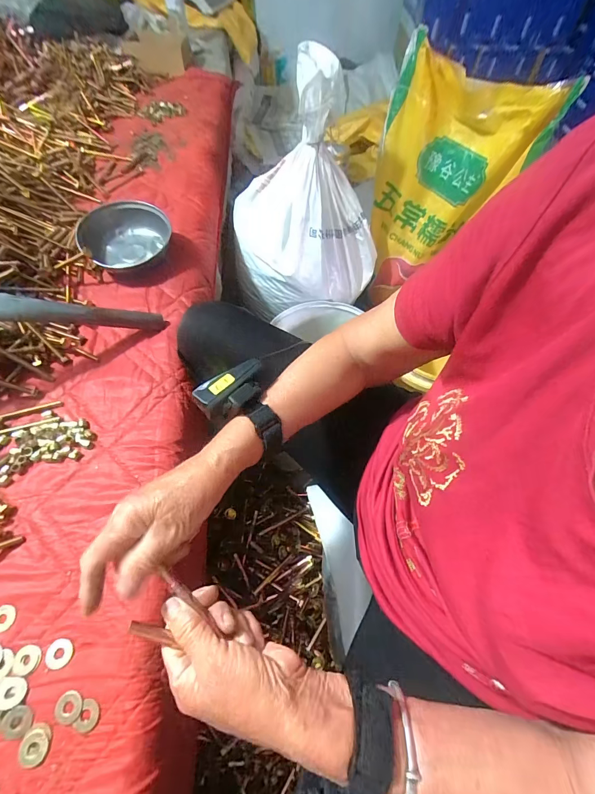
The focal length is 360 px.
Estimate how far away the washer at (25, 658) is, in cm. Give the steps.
Edges: (26, 645), (26, 676)
Actual size ≈ 2.7 cm
Apparent size = 676 - 645 = 31 px
Depth = focal length * actual size / apparent size = 360 * 2.7 / 31 = 31.4 cm
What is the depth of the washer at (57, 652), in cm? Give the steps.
Edges: (59, 638), (59, 669)
Actual size ≈ 2.8 cm
Apparent size = 669 - 638 = 31 px
Depth = focal length * actual size / apparent size = 360 * 2.8 / 31 = 32.5 cm
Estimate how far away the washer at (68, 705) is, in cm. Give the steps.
Edges: (68, 690), (68, 725)
Actual size ≈ 2.9 cm
Apparent size = 725 - 690 = 35 px
Depth = focal length * actual size / apparent size = 360 * 2.9 / 35 = 29.8 cm
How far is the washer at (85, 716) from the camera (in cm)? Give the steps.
Edges: (94, 699), (79, 733)
Actual size ≈ 3.0 cm
Apparent size = sqrt((94 - 79)^2 + (733 - 699)^2) = 37 px
Depth = focal length * actual size / apparent size = 360 * 3.0 / 37 = 29.2 cm
